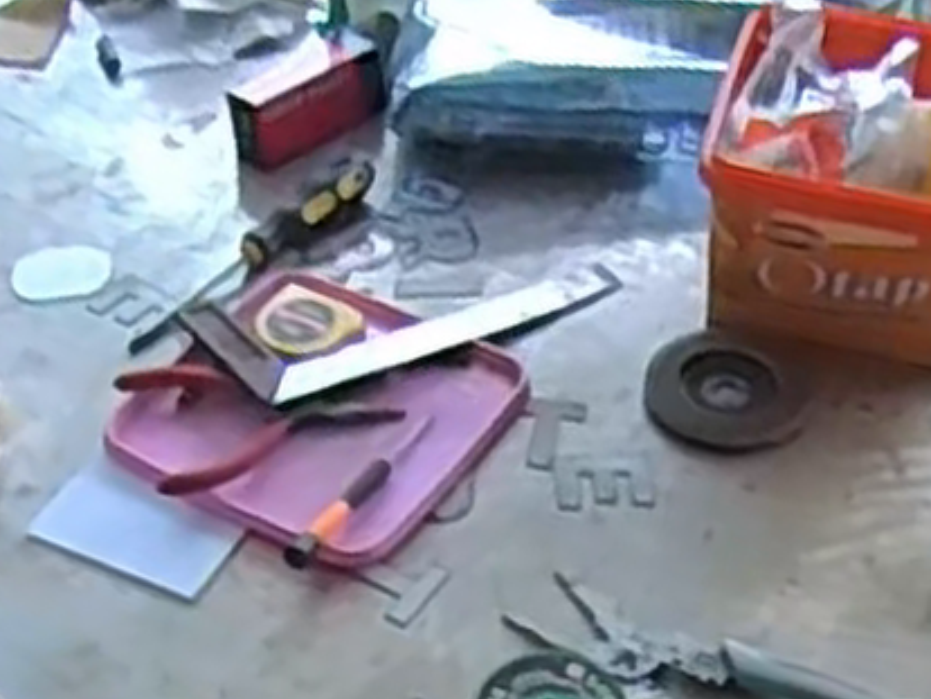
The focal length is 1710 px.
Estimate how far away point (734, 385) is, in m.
0.980
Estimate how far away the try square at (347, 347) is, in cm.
101.7
